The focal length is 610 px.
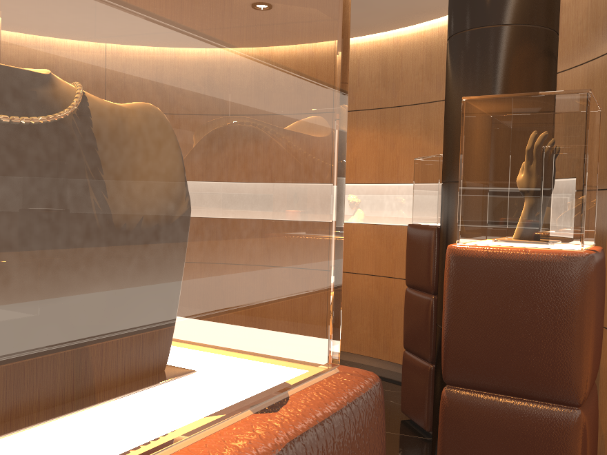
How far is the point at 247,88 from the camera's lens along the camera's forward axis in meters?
0.33

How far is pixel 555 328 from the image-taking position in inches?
74.8

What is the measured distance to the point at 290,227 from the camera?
37 centimetres

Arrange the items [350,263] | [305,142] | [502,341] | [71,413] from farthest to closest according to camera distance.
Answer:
[350,263], [502,341], [305,142], [71,413]

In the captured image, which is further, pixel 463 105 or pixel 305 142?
pixel 463 105

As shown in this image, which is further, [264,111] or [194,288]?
[264,111]

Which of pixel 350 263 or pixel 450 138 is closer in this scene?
pixel 450 138

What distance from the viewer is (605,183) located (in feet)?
12.2

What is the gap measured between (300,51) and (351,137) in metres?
5.99

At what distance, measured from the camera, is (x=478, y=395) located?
205cm

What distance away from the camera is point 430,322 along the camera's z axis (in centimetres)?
430

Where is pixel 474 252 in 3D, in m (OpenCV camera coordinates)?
(0.57, 0.08, 2.03)

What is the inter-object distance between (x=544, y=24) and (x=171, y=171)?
3450 mm

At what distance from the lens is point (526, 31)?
3.24 m

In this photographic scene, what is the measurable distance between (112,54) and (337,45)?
0.67 feet

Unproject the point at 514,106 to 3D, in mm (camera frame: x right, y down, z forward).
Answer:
(689, -394, 1993)

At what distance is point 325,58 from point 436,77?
546 centimetres

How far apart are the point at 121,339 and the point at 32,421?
48mm

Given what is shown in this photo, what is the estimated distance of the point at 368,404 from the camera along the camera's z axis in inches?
16.0

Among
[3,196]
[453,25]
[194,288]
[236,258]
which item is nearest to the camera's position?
[3,196]

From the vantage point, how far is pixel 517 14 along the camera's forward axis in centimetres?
324

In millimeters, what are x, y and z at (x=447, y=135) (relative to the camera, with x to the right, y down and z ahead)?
(828, -530, 3519)

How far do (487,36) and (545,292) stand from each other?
1.86m
